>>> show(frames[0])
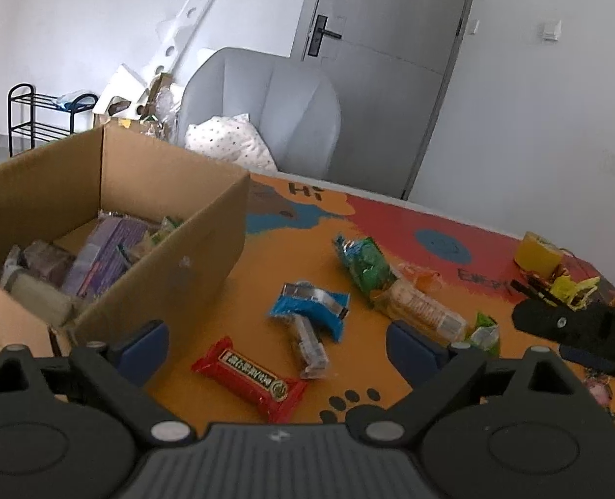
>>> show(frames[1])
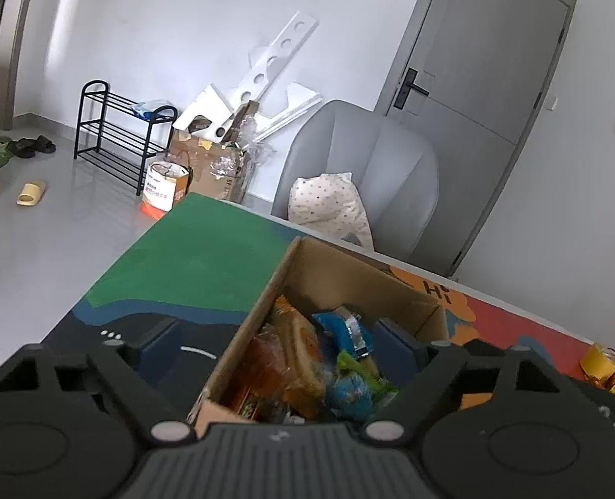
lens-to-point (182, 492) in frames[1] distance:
4.3 cm
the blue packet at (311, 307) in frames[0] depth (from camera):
28.8 cm
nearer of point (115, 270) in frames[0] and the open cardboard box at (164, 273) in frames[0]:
The open cardboard box at (164, 273) in frames[0]
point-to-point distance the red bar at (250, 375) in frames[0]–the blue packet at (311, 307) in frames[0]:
8.4 cm
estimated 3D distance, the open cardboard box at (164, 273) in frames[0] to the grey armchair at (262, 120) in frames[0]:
98.8 cm
